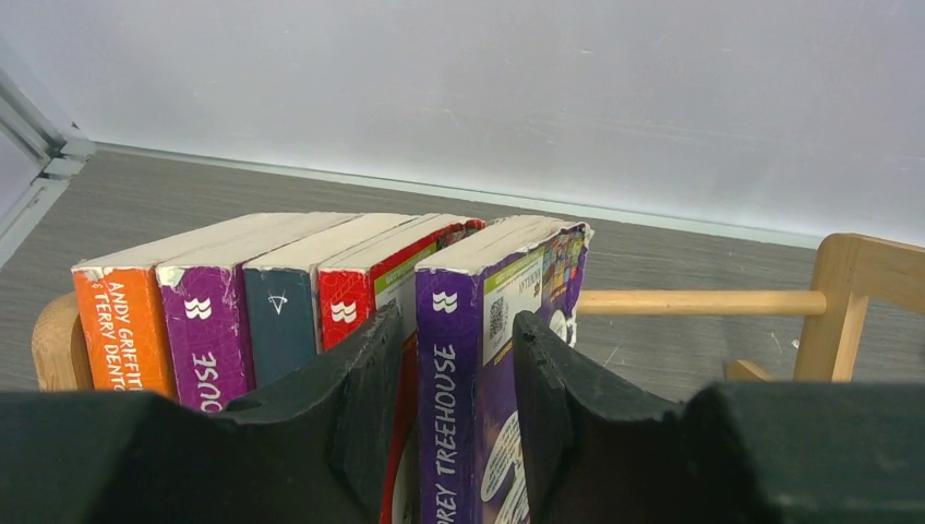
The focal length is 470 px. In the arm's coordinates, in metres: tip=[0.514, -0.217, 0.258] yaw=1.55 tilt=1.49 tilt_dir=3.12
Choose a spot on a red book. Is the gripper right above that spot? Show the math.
Red book: pixel (368, 275)
Going straight down, the gripper lands at: (454, 321)
Gap right in the picture ≈ -0.025 m
Gap up in the picture ≈ 0.002 m
Picture right, in the arm's axes = (cos(yaw), sin(yaw)) = (cos(1.55), sin(1.55)) = (0.021, 1.000)
Picture up, in the arm's axes = (-sin(yaw), cos(yaw)) = (-1.000, 0.021)
Move = gap right * picture right + gap up * picture up = -0.025 * (0.021, 1.000) + 0.002 * (-1.000, 0.021) = (-0.003, -0.025) m
New position = tip + move = (0.514, -0.217) + (-0.003, -0.025) = (0.511, -0.242) m
Distance to move = sqrt((-0.003)^2 + (-0.025)^2) = 0.025 m
Lined up (within 0.02 m)? 0.025 >= 0.02, so no
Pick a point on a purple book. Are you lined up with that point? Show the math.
Purple book: pixel (508, 272)
Going straight down, the gripper lands at: (454, 321)
Gap right in the picture ≈ 0.017 m
Gap up in the picture ≈ 0.011 m
Picture right, in the arm's axes = (cos(yaw), sin(yaw)) = (cos(1.55), sin(1.55)) = (0.021, 1.000)
Picture up, in the arm's axes = (-sin(yaw), cos(yaw)) = (-1.000, 0.021)
Move = gap right * picture right + gap up * picture up = 0.017 * (0.021, 1.000) + 0.011 * (-1.000, 0.021) = (-0.011, 0.017) m
New position = tip + move = (0.514, -0.217) + (-0.011, 0.017) = (0.503, -0.200) m
Distance to move = sqrt((-0.011)^2 + 0.017^2) = 0.02025 m
Lined up (within 0.02 m)? 0.02025 >= 0.02, so no
